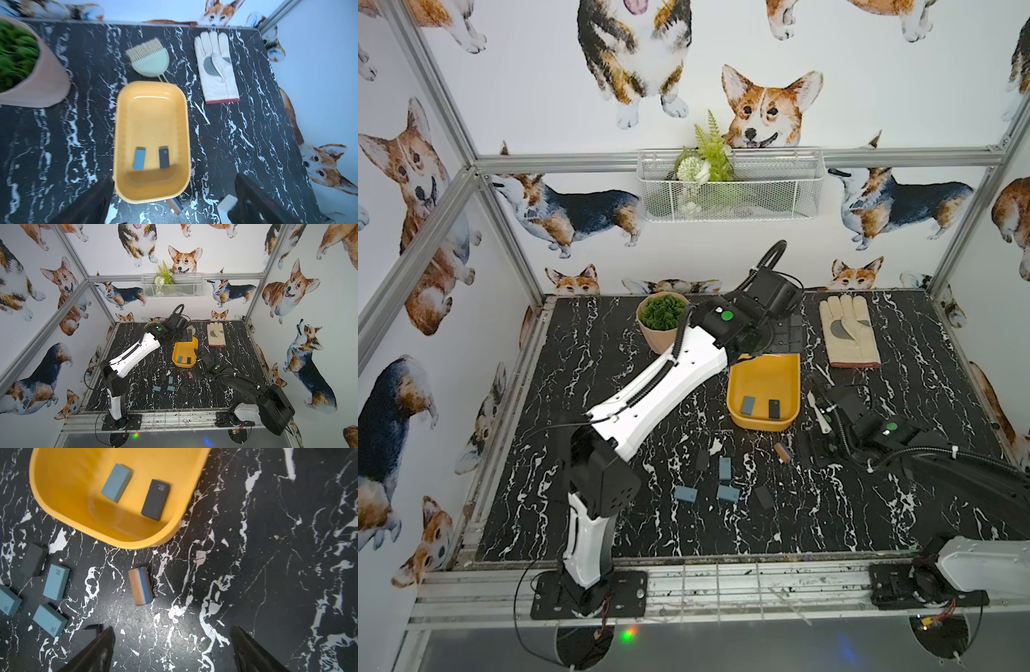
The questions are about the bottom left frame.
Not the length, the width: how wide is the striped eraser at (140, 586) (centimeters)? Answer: About 2.5cm
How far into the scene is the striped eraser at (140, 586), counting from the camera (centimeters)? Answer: About 15.8cm
